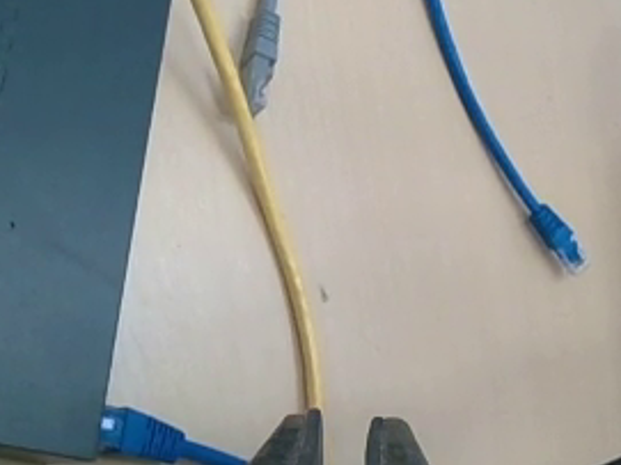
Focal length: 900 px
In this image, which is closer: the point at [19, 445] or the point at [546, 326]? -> The point at [19, 445] is in front.
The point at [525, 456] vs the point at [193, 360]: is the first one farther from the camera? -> Yes
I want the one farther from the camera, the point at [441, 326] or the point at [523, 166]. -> The point at [523, 166], by depth.
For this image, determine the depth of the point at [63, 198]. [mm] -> Depth: 248 mm.
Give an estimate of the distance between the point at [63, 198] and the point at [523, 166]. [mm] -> About 272 mm, straight-line.
